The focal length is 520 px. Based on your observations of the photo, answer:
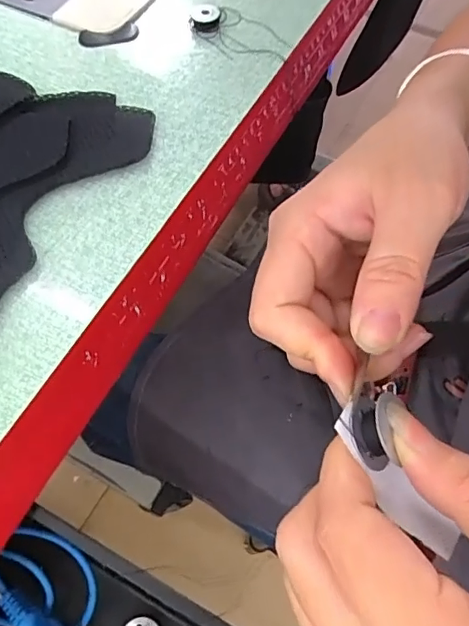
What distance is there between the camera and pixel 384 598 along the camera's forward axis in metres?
0.12

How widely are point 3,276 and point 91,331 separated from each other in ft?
0.18

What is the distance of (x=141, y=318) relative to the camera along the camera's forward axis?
11.43 inches

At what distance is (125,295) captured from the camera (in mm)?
277

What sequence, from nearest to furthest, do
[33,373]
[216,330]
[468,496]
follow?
[468,496]
[33,373]
[216,330]

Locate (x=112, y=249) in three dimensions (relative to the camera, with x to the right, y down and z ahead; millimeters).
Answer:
(-67, -35, 280)

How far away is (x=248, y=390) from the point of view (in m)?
0.46

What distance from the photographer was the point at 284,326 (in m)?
0.18

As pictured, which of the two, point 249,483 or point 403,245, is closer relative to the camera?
point 403,245

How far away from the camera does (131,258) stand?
279 millimetres

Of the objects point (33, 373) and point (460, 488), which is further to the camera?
point (33, 373)

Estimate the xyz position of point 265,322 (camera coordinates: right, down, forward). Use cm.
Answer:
(1.0, 0.3, 17.8)

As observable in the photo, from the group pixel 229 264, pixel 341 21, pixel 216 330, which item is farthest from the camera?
pixel 229 264

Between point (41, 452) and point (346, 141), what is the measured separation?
134.9 centimetres

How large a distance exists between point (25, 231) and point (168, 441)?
9.11 inches

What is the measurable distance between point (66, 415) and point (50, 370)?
2.7cm

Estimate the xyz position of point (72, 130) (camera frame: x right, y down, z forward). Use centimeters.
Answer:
(-9.9, -11.1, 30.7)

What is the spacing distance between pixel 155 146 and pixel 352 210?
175 millimetres

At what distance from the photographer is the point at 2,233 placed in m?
0.28

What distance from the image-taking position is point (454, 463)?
0.465ft

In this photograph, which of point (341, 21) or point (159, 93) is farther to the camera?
point (341, 21)

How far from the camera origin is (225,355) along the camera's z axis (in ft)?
1.60

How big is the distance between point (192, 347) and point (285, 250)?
0.32m
